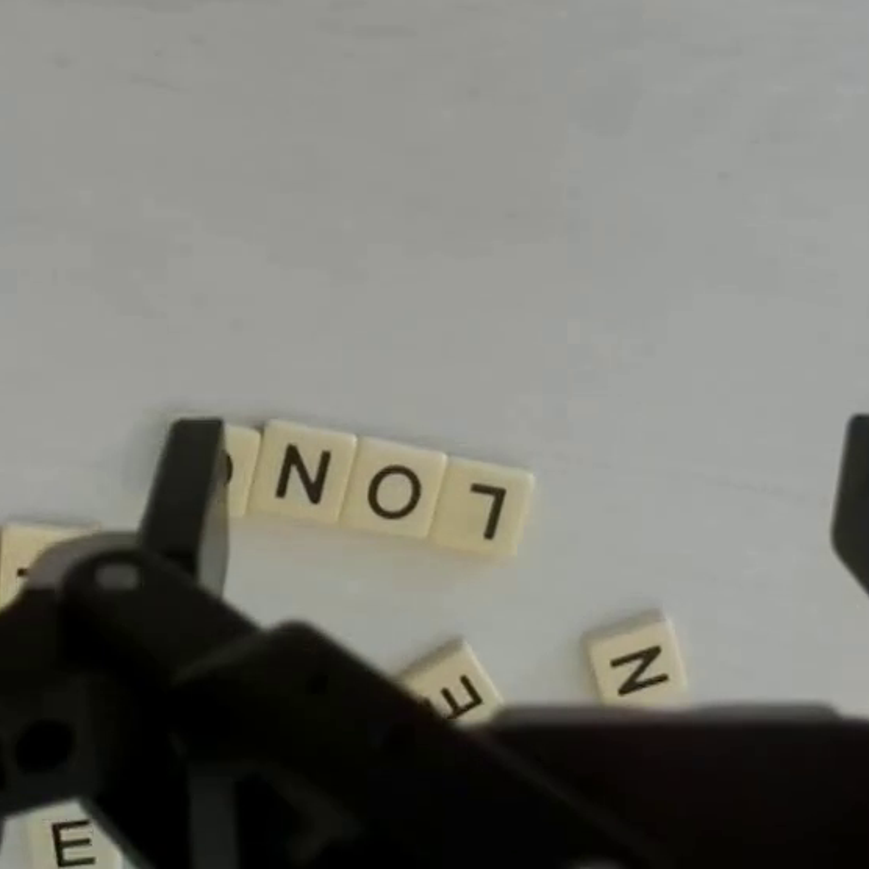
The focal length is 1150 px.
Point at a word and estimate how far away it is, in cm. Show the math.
Pixel: (369, 483)
Edges: (368, 530), (382, 440)
Size in pixels = √((382 − 368)² + (530 − 440)²) = 91 px
Real size ≈ 1.9 cm
Distance from the camera = focal length × real size ÷ size in pixels = 1150 × 1.9 ÷ 91 = 24.0 cm
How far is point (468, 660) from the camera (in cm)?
24.3
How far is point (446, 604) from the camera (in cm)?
24.2
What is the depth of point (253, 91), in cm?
21.5
